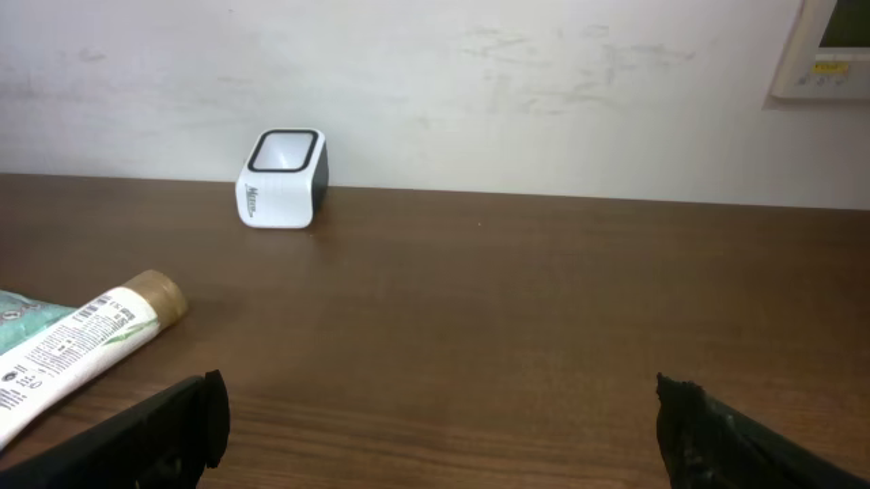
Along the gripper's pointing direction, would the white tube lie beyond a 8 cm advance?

Yes

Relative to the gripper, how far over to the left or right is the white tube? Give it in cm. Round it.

Left 24 cm

